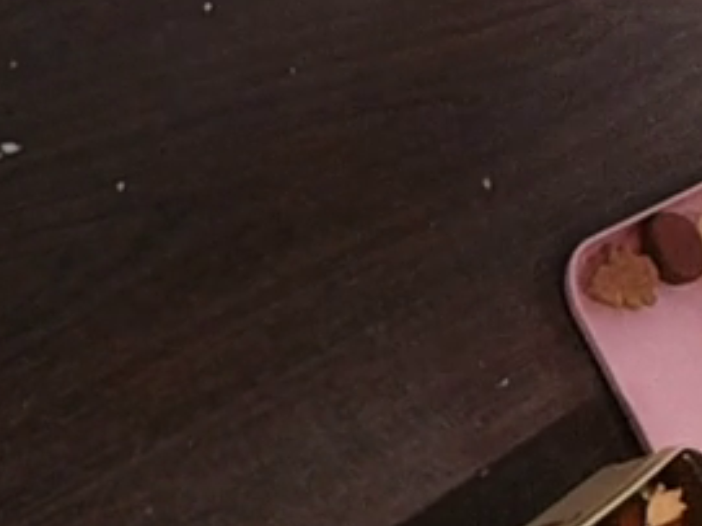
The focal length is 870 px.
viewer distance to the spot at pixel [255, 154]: 42.9 cm.
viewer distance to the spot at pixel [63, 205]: 37.9 cm.
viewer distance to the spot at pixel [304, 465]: 37.7 cm.
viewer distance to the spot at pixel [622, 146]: 54.0 cm.
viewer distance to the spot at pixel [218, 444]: 36.5 cm.
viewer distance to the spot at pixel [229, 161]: 42.2 cm.
